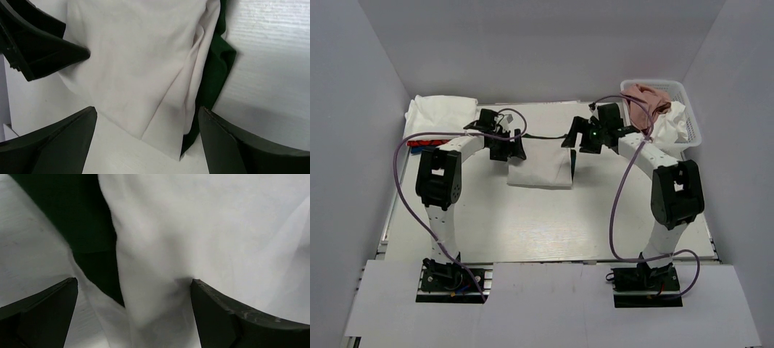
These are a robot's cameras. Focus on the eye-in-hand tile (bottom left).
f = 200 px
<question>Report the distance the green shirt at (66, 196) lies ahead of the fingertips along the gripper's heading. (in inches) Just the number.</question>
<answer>0.8</answer>
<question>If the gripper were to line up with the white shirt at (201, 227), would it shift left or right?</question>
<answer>right</answer>
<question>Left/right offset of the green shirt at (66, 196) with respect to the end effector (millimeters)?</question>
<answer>left 37</answer>
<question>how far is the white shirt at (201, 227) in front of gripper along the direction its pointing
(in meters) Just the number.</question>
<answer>0.031</answer>
